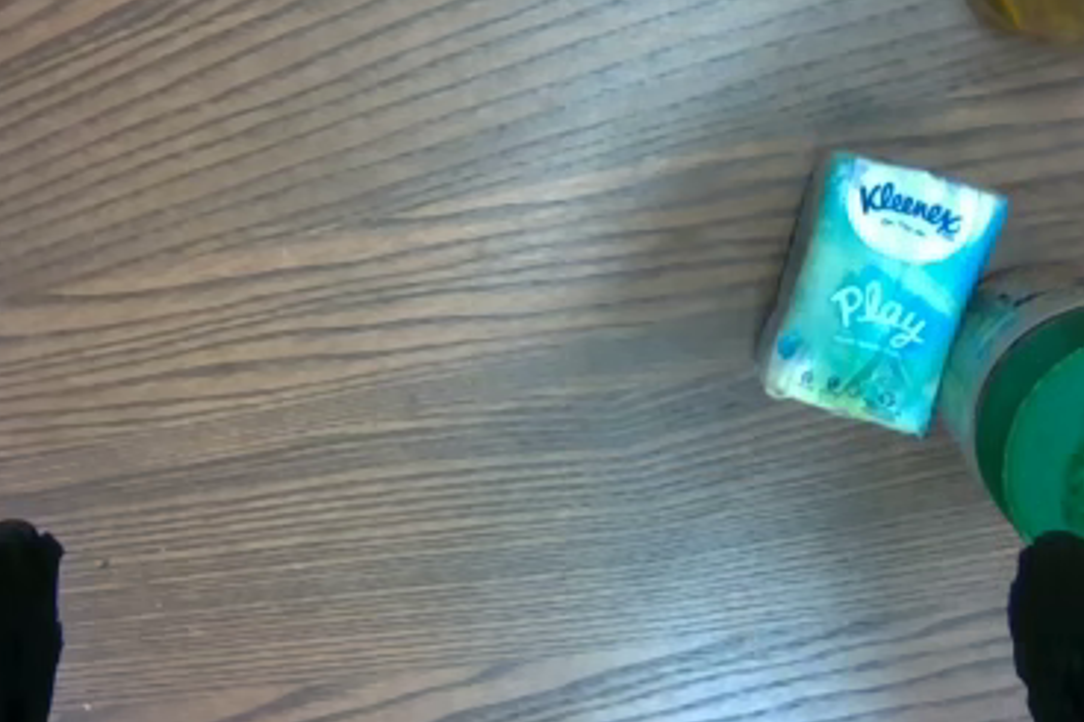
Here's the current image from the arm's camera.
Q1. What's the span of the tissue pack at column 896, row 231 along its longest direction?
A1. That's around 7.3 cm.

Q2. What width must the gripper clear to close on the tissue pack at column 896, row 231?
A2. I'd say 4.9 cm.

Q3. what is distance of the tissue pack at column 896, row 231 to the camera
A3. Looks like 26.5 cm.

